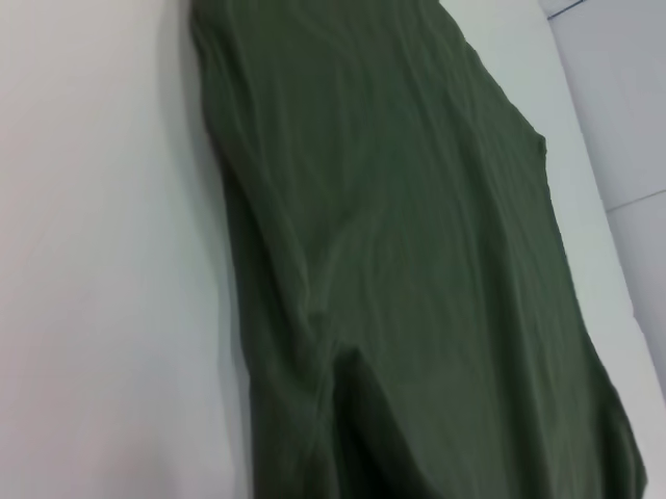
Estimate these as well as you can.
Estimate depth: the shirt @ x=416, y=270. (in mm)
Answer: Roughly 367 millimeters from the viewpoint.
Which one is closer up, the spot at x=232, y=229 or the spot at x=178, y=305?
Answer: The spot at x=178, y=305, I think.
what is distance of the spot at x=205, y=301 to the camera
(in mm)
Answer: Roughly 225 millimeters.
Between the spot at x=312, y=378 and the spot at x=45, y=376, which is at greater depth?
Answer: I think the spot at x=312, y=378.
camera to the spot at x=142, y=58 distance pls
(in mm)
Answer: That's 243 millimeters.
